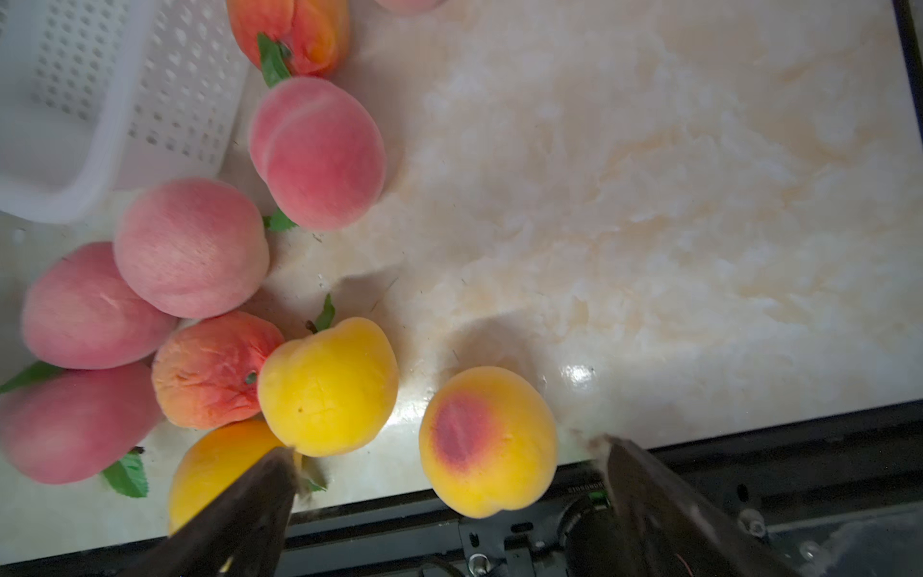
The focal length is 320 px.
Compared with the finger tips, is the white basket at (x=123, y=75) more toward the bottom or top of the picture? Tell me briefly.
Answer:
The white basket at (x=123, y=75) is closer to the top edge than the finger tips.
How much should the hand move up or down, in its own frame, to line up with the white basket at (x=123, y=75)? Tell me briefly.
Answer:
That's 10.0 centimeters up, gripper frame.
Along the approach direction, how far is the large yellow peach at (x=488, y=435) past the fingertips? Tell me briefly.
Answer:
5.6 centimeters from the fingertips.
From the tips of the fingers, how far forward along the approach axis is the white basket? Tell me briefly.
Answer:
10.7 centimeters in the pointing direction.
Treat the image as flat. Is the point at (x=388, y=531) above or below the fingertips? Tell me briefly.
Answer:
In the image, the point at (x=388, y=531) is below the fingertips.
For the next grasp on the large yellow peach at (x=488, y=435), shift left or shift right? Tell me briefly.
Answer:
right
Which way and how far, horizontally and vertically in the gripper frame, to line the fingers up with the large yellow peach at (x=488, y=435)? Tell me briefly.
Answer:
Move the gripper 1.9 centimeters right and 5.8 centimeters down.
